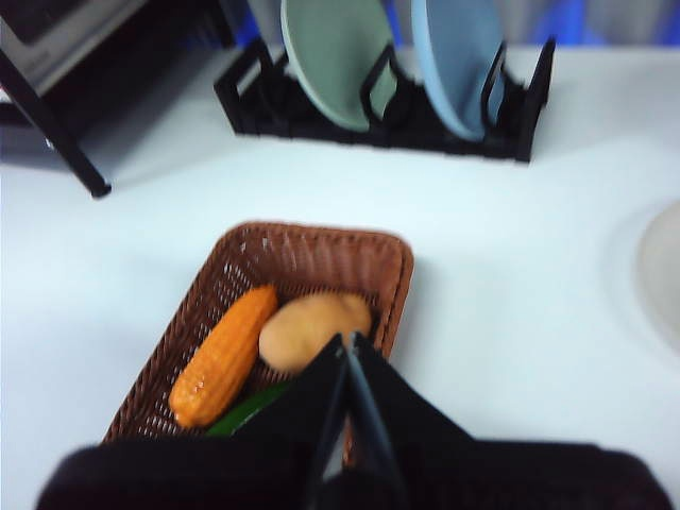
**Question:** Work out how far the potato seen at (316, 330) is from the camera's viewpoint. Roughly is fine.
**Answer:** 36 centimetres from the camera.

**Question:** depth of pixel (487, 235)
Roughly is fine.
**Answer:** 49 centimetres or so.

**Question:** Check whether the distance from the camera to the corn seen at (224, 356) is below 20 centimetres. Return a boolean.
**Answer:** false

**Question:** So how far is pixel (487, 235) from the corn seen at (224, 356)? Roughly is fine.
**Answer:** Approximately 28 centimetres.

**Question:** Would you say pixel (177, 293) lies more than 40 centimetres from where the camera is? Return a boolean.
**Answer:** true

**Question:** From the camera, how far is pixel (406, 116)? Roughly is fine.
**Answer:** 61 centimetres.

